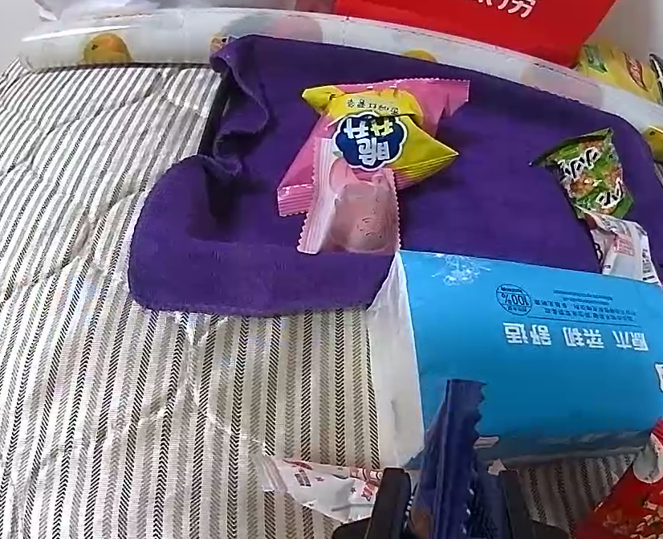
[request] Camera distance of the spot at pixel x=262, y=89? Use millimeters. Number only.
[reply] 345
[request] Camera distance of the spot at pixel x=75, y=524? Use millimeters. Number only.
[reply] 170
[request] Camera distance of the spot at pixel x=316, y=325? Use millimeters. Number only.
[reply] 247
[request] Camera distance of the spot at pixel x=628, y=7? Use millimeters. Number only.
[reply] 446
[request] Camera distance of the spot at pixel x=599, y=99? Use millimeters. Number only.
[reply] 379
[request] Camera distance of the spot at pixel x=315, y=507? Use millimeters. Number only.
[reply] 157
